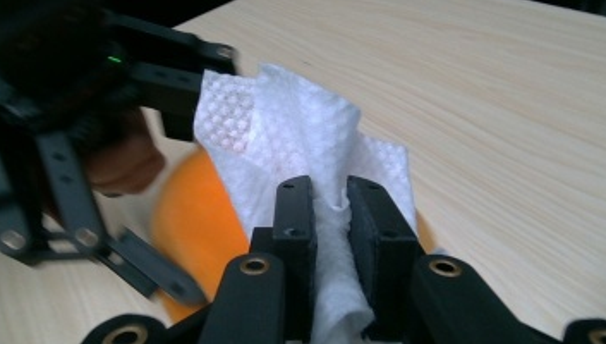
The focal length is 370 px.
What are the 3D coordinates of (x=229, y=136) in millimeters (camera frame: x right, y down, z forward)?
(-27, -13, 134)

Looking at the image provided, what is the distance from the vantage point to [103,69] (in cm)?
14.5

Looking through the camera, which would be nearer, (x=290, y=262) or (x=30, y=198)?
(x=290, y=262)

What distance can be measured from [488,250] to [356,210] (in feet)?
0.58

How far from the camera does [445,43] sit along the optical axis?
1.321 feet

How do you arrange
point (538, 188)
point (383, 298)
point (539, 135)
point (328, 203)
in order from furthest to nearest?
point (539, 135) > point (538, 188) > point (328, 203) > point (383, 298)

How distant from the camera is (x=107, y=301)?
236 mm

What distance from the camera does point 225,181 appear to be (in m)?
0.12

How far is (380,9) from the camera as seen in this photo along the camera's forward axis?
1.563 feet

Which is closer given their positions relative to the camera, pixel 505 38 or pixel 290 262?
pixel 290 262

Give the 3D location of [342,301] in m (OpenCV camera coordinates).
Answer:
(0.008, 0.026, 0.075)

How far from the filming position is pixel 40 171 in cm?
14.7

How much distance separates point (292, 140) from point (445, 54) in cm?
32.1

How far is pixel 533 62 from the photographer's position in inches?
14.22

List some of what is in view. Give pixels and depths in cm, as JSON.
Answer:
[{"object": "white tissue", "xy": [304, 135], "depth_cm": 12.3}]

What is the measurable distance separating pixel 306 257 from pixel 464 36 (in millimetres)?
408

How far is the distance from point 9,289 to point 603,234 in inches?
15.41

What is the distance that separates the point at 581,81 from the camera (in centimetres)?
33.3
